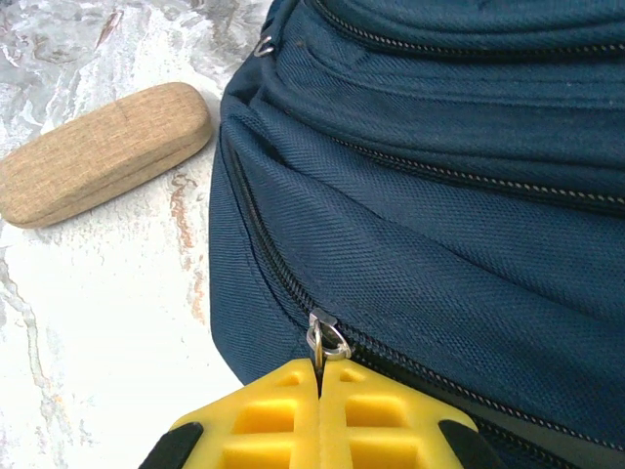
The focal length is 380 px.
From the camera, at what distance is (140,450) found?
0.210 m

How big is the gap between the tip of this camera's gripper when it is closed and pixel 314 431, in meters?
0.032

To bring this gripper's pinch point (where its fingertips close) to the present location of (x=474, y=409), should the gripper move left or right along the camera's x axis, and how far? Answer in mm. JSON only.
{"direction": "right", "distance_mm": 35}

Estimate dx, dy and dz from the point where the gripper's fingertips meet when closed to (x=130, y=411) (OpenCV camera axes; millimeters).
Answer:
(-108, 67, 126)

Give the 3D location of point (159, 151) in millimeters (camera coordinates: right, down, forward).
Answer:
(-108, -57, 266)

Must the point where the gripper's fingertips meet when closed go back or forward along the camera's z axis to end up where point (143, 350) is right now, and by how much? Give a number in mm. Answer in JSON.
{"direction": "forward", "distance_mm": 140}

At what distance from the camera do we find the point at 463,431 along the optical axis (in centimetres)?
6.0

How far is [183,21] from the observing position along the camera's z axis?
36.7 centimetres

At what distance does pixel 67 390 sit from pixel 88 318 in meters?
0.044

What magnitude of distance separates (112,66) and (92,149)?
0.438 ft

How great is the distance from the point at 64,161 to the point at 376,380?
269 mm

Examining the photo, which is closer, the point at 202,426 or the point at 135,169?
the point at 202,426

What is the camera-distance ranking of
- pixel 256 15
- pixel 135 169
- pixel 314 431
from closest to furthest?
pixel 314 431
pixel 135 169
pixel 256 15

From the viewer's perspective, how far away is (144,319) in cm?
24.2

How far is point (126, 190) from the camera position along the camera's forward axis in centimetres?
27.8

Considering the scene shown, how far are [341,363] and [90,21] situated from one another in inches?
17.55

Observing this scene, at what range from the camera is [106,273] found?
0.259 m

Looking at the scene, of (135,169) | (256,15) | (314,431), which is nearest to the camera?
(314,431)

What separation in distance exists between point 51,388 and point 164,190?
0.146 meters

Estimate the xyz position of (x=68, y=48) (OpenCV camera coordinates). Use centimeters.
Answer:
(-23.7, -17.9, 36.5)

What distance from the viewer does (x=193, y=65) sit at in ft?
1.110

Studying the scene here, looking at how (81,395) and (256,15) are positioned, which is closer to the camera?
(81,395)

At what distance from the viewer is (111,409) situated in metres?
0.221

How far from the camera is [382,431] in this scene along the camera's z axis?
0.199 ft

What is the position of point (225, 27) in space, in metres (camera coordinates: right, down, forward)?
(-0.084, -0.194, 0.357)

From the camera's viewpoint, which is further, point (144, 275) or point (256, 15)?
point (256, 15)

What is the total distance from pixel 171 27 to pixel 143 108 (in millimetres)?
145
